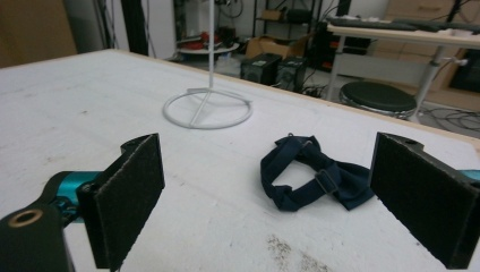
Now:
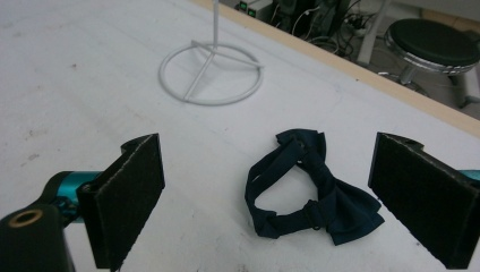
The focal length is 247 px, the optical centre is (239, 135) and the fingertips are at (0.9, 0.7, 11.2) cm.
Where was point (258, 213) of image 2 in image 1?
[276, 189]
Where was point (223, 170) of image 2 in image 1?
[236, 170]
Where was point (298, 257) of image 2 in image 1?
[320, 223]
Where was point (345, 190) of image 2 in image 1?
[345, 168]
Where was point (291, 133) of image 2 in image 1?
[287, 138]
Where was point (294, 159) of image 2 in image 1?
[296, 149]
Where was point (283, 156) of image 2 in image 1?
[286, 148]
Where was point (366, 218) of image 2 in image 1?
[367, 184]
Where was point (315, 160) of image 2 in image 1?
[313, 150]
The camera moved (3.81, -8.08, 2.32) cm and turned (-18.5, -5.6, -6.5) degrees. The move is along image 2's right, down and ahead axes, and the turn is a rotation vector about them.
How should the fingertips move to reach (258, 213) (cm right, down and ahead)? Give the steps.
In image 1: (276, 189)
Lens distortion: small
Without the rotation = (276, 189) rotated by (18.5, 5.6, 6.5) degrees = (298, 114)
Shift in y = 114 − 213 = -99 px
Pixels from centre = 114 − 135 = -21 px
Depth = (focal length × move down − pixels from centre × move ahead) / shift = (247 × (-8.08) − (-21) × 2.32) / (-99) = (-1995.76 − (-48.72)) / (-99) = -1947.04 / (-99) = 19.7 cm
Right of the camera = (x − centre x) × depth / focal length = (258 − 239) × 19.7 / 247 = 1.5 cm
Down from the camera = (y − centre y) × depth / focal length = (213 − 135) × 19.7 / 247 = 6.2 cm
From the fingertips = (right, down, depth) − fingertips = (1.5, 6.2, 19.7) − (0.9, 0.7, 11.2) = (0.6, 5.5, 8.5) cm
If I closed now, would that point be between the fingertips? no
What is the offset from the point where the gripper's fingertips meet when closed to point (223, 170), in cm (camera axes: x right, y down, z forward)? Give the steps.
In image 1: (236, 170)
Lens distortion: small
Without the rotation = (236, 170) rotated by (18.5, 5.6, 6.5) degrees = (261, 90)
Shift in y = 90 − 170 = -80 px
Pixels from centre = 90 − 135 = -45 px
Depth = (focal length × move down − pixels from centre × move ahead) / shift = (247 × (-8.08) − (-45) × 2.32) / (-80) = (-1995.76 − (-104.4)) / (-80) = -1891.36 / (-80) = 23.6 cm
Right of the camera = (x − centre x) × depth / focal length = (223 − 239) × 23.6 / 247 = -1.5 cm
Down from the camera = (y − centre y) × depth / focal length = (170 − 135) × 23.6 / 247 = 3.3 cm
From the fingertips = (right, down, depth) − fingertips = (-1.5, 3.3, 23.6) − (0.9, 0.7, 11.2) = (-2.4, 2.6, 12.4) cm
If I closed now, would that point be between the fingertips? no
